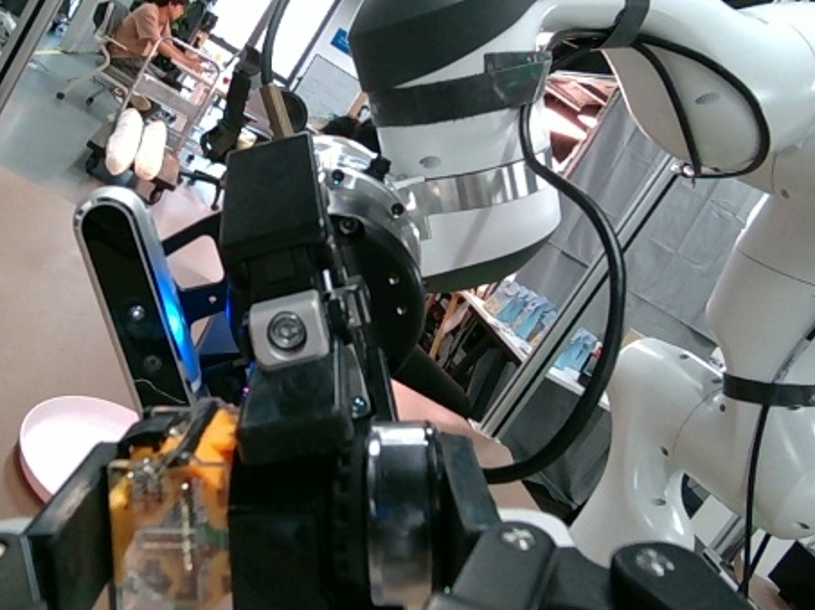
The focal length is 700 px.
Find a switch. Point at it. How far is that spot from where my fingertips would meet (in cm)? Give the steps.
Where the fingertips would meet: at (282, 467), depth ≈ 16.4 cm
Switch: at (175, 529), depth ≈ 13.2 cm
Ahead = object depth − fingertip depth = 13.2 − 16.4 = -3.2 cm
Right of the fingertips ≈ -1.8 cm
Down from the fingertips ≈ 0.0 cm
Total distance = √(ahead² + right² + down²) = √((-3.2)² + (-1.8)² + 0.0²) = 3.7 cm
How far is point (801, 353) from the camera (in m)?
0.66
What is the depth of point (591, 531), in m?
0.83
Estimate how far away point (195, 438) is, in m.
0.14
